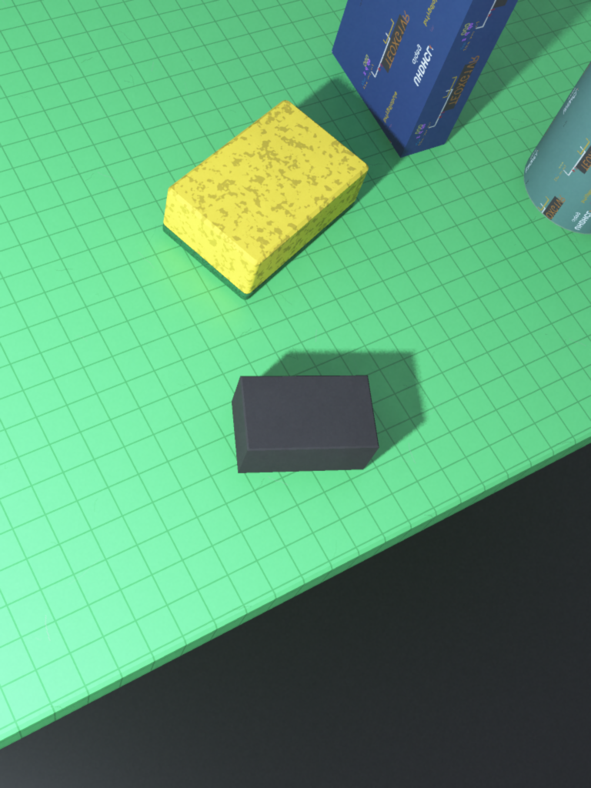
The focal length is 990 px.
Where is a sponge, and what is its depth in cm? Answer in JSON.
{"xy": [263, 198], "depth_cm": 55.5}
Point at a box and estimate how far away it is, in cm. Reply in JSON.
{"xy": [303, 423], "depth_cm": 50.6}
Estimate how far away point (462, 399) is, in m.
0.571
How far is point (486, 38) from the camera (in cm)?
56.5
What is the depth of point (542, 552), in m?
1.280
